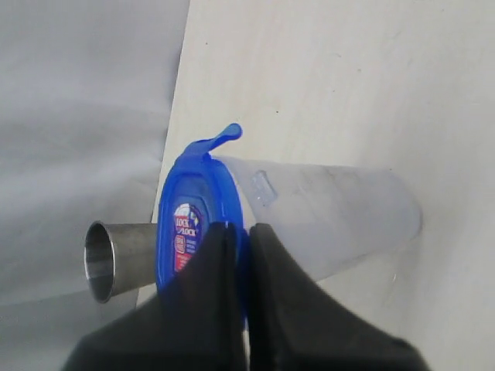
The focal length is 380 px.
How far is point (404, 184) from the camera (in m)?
0.29
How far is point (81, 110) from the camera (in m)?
0.47
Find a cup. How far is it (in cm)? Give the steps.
Pixel: (116, 259)
Edge pixels: (119, 295), (120, 224)
Span in the image = √((120 − 119)² + (295 − 224)²) = 71 px
Real span ≈ 7.5 cm
Depth = focal length × real span / span in the image = 380 × 7.5 / 71 = 40.1 cm
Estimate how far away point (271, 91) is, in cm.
39.6
